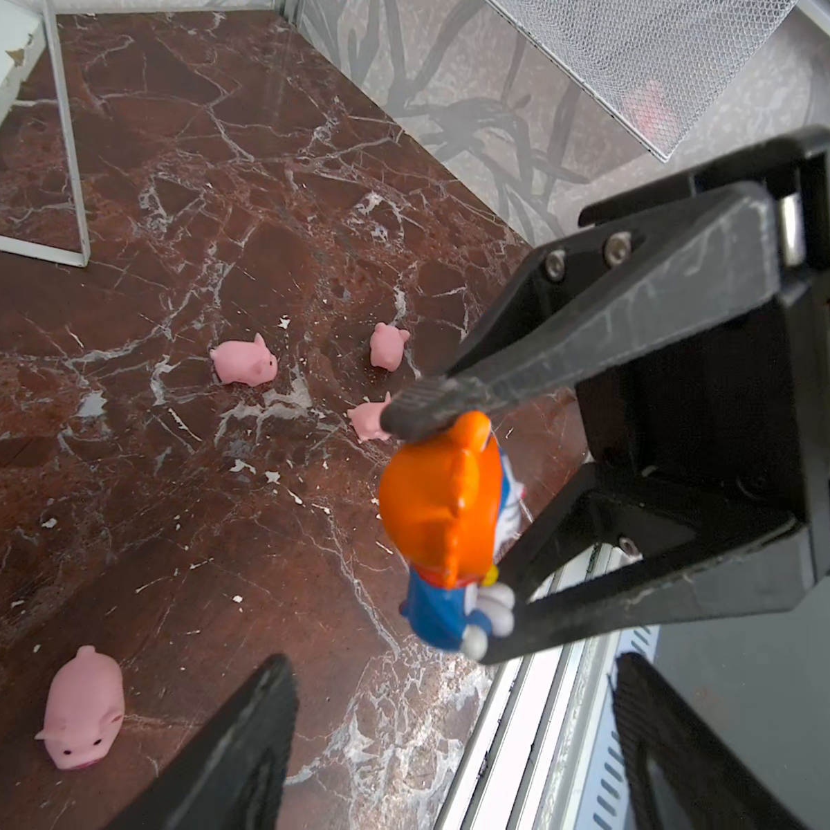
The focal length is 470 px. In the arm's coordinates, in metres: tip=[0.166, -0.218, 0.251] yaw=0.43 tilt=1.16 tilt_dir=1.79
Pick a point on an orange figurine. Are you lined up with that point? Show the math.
Orange figurine: at (441, 503)
Spot straight below the gripper: (268, 755)
Error right in the image ≈ -0.015 m (measured parallel to the ground, though from here the point appears right of the landing spot)
Error up in the image ≈ 0.022 m
Image right, in the arm's axes = (cos(yaw), sin(yaw)) = (cos(0.43), sin(0.43)) = (0.909, 0.417)
Image up, in the arm's axes = (-sin(yaw), cos(yaw)) = (-0.417, 0.909)
Move = error right * image right + error up * image up = -0.015 * (0.909, 0.417) + 0.022 * (-0.417, 0.909) = (-0.023, 0.014) m
New position = tip + move = (0.166, -0.218) + (-0.023, 0.014) = (0.143, -0.204) m
Length of the move = sqrt((-0.023)^2 + 0.014^2) = 0.027 m
Lined up (within 0.02 m)? 0.027 >= 0.02, so no
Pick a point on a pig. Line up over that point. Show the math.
Pig: at (365, 422)
Spot straight below the gripper: (268, 755)
Error right in the image ≈ 0.027 m
Error up in the image ≈ 0.214 m
Image right, in the arm's axes = (cos(yaw), sin(yaw)) = (cos(0.43), sin(0.43)) = (0.909, 0.417)
Image up, in the arm's axes = (-sin(yaw), cos(yaw)) = (-0.417, 0.909)
Move = error right * image right + error up * image up = 0.027 * (0.909, 0.417) + 0.214 * (-0.417, 0.909) = (-0.065, 0.206) m
New position = tip + move = (0.166, -0.218) + (-0.065, 0.206) = (0.101, -0.012) m
Length of the move = sqrt((-0.065)^2 + 0.206^2) = 0.216 m
Lined up before moving (within 0.02 m)? 0.216 >= 0.02, so no
